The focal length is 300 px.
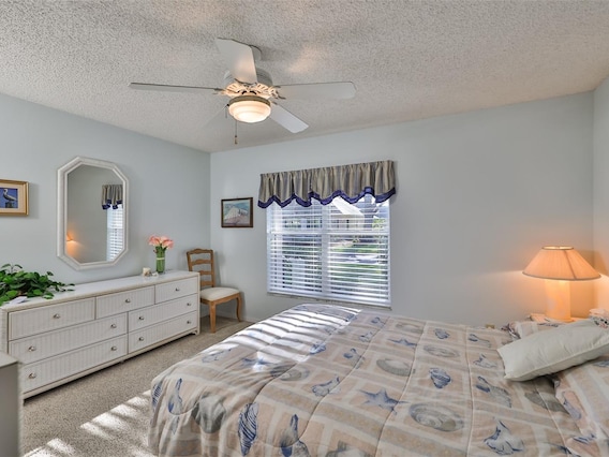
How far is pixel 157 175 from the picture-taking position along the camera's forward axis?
12.6ft

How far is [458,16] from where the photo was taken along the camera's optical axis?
163cm

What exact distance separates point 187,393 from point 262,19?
6.39ft

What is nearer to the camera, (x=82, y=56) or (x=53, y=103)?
(x=82, y=56)

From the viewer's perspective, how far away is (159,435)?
4.70 ft

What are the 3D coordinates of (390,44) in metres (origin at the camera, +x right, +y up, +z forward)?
(0.54, 1.15, 1.88)

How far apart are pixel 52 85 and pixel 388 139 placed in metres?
3.11

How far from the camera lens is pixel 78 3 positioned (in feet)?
5.05

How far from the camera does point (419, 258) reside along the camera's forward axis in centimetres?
322

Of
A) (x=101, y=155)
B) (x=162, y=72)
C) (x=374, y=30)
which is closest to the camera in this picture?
(x=374, y=30)

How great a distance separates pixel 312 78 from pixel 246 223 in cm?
244

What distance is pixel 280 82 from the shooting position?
2330 millimetres

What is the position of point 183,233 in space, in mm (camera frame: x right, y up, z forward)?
(-1675, -67, 4191)

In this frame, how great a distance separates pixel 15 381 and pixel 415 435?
115 cm

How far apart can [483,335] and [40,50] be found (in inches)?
135

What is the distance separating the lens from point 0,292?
2367 millimetres

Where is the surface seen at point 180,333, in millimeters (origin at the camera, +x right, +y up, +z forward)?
(-1443, -1219, 3517)

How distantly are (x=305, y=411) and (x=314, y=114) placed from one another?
2637 millimetres

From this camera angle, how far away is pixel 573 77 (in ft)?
7.48

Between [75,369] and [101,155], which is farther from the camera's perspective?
[101,155]

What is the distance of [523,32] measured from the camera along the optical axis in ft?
5.76

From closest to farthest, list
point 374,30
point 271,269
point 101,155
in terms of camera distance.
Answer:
1. point 374,30
2. point 101,155
3. point 271,269

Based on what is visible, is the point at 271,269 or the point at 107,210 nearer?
the point at 107,210
